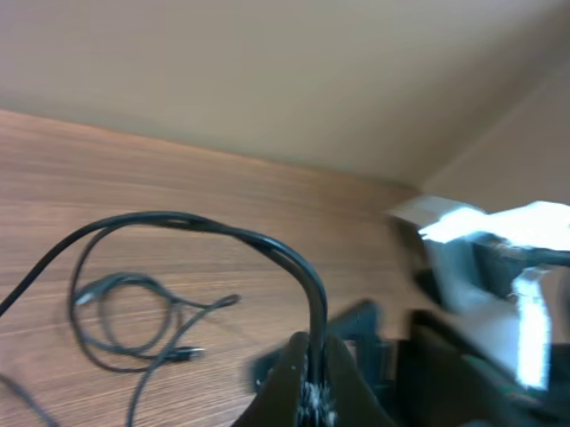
depth to point x=173, y=167 ... 568mm
depth of point x=118, y=280 ... 415mm
point x=137, y=294 distance from lens ... 416mm
distance point x=137, y=294 to point x=173, y=167 ... 214mm
farther object (point x=543, y=96 | point x=278, y=335) ... point x=543, y=96
sensor-to-point x=184, y=305 distance ... 437mm
distance point x=225, y=192 to point x=543, y=96 ... 743mm
depth to point x=225, y=192 ... 593mm
